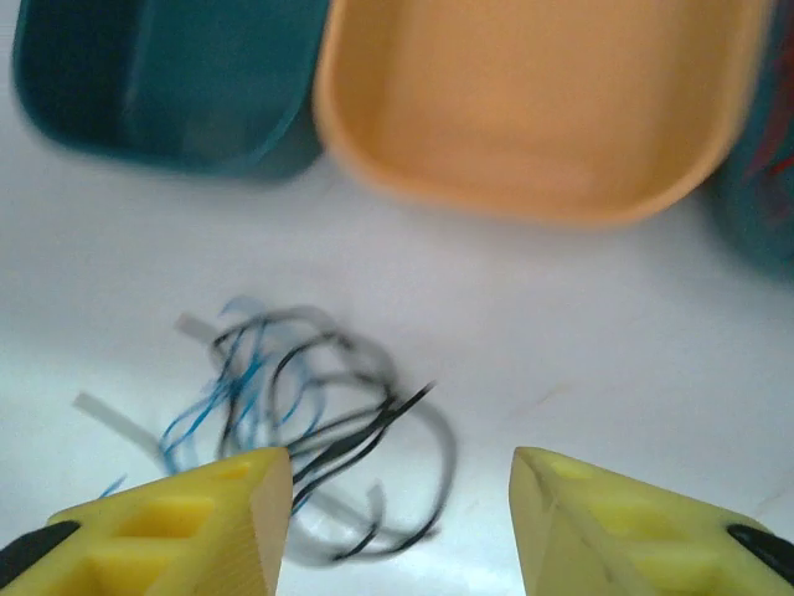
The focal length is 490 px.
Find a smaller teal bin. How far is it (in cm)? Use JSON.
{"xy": [189, 86], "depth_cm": 29.2}
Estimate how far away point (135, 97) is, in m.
0.298
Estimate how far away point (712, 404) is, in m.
0.229
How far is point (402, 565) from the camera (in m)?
0.259
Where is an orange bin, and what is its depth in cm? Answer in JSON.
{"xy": [579, 112], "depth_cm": 24.2}
